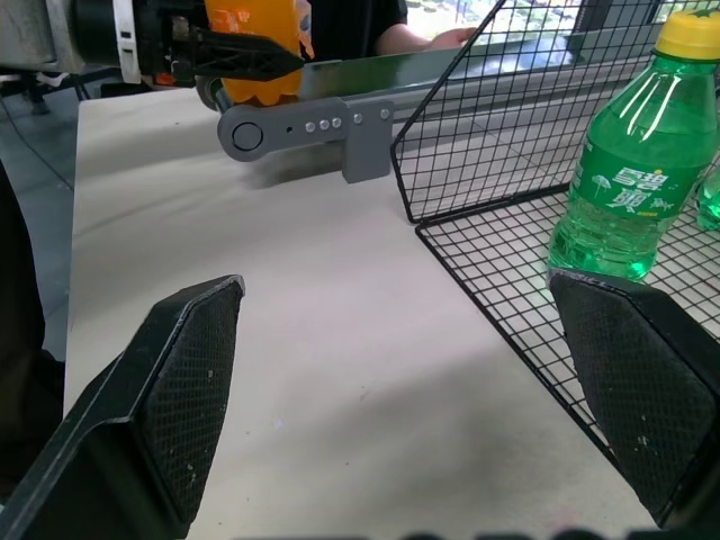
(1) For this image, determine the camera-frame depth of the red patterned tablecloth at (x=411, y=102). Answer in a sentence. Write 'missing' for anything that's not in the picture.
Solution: missing
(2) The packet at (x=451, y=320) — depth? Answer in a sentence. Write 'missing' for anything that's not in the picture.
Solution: missing
